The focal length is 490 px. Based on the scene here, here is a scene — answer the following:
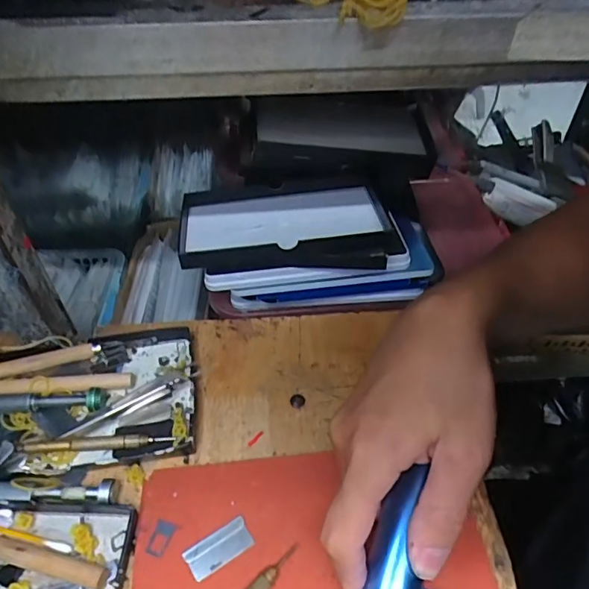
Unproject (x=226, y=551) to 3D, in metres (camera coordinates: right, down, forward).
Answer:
(-0.040, 0.150, 0.286)

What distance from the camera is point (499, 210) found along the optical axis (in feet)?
1.879

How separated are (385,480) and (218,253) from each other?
0.218 metres

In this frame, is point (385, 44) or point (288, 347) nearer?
point (385, 44)

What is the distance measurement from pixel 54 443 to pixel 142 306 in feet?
0.767

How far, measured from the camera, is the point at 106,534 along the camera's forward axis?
0.293 metres

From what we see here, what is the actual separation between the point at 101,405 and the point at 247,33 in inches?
10.05

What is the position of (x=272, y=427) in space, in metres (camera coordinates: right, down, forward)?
(-0.016, 0.094, 0.346)

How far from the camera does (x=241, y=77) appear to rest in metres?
0.266

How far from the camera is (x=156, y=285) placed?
1.840 ft

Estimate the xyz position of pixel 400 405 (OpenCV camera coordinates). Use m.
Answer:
(0.053, 0.055, 0.243)

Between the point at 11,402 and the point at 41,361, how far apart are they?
3.6 cm

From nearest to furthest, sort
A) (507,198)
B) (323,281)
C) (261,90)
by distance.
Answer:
1. (261,90)
2. (323,281)
3. (507,198)

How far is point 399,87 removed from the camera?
10.95 inches

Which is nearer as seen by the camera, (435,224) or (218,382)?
(218,382)

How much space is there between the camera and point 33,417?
34.2 centimetres

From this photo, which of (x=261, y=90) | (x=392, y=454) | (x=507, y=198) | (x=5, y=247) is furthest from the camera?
(x=507, y=198)

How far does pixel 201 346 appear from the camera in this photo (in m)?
0.392

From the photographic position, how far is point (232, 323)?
40.7cm

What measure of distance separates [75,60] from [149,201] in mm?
392

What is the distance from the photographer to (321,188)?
46.2 centimetres

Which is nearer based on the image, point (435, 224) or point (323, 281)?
point (323, 281)

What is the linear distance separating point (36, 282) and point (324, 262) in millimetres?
215
